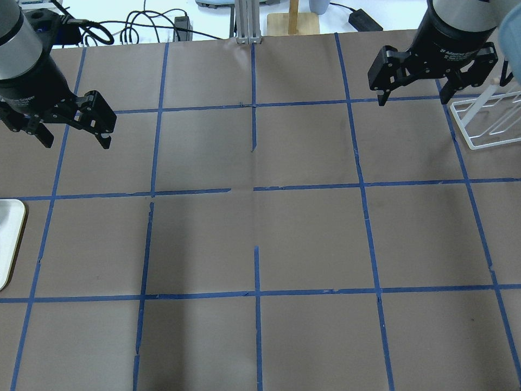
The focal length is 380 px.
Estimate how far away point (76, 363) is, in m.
0.75
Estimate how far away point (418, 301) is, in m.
0.76
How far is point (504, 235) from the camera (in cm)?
80.5
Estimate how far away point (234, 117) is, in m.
0.97
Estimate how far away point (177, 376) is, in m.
0.73
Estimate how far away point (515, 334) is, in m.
0.73
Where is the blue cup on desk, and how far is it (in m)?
(319, 7), 1.179 m
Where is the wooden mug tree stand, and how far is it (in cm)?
(293, 23), 114.9 cm
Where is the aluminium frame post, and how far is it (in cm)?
(248, 28), 101.8 cm
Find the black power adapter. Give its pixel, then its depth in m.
(359, 19), 1.160 m
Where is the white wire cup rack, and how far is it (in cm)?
(486, 121), 91.5 cm
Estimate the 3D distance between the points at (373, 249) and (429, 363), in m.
0.23
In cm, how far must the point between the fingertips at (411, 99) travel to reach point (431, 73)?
7.7
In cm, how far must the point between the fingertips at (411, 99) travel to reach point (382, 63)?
11.5
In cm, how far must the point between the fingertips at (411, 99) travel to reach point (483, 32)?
16.2
